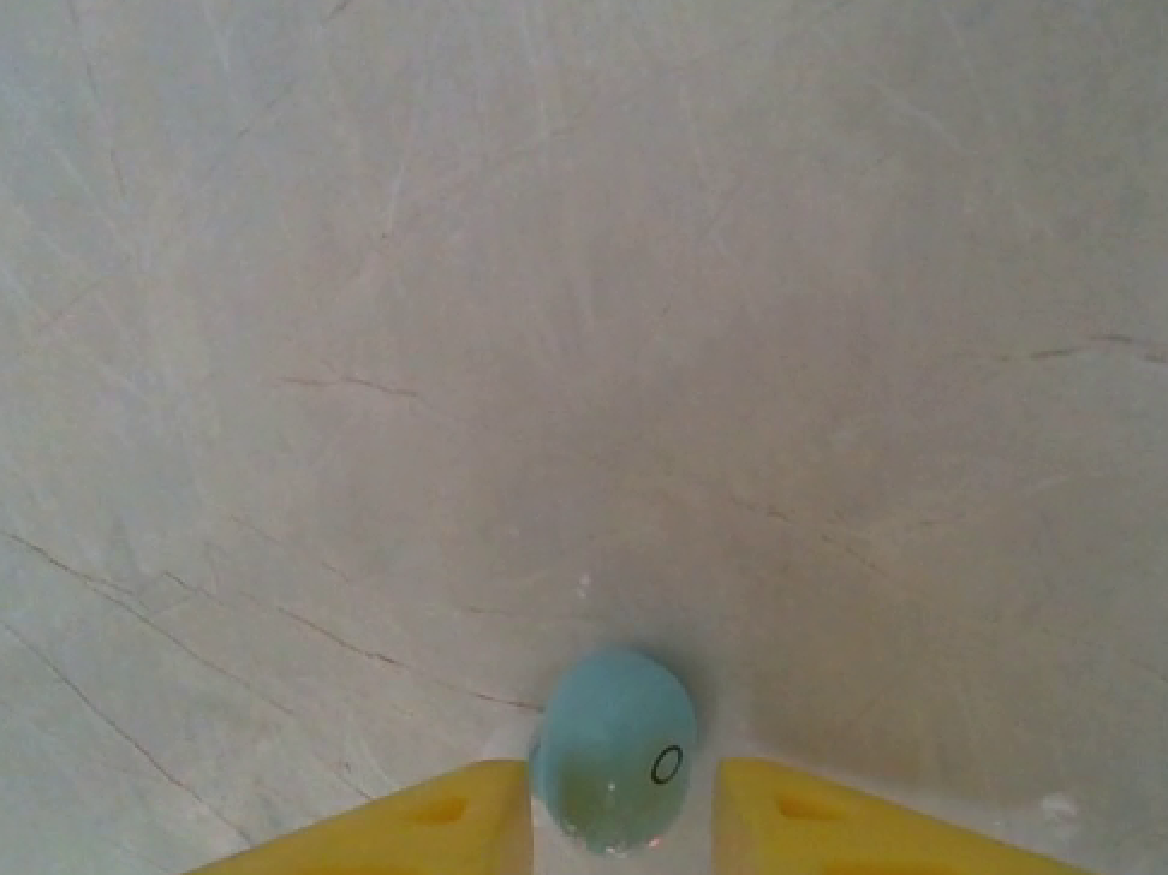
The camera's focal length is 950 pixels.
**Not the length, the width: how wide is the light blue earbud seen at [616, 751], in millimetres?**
17 millimetres.

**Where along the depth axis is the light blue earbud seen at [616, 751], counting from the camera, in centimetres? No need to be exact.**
9 centimetres.

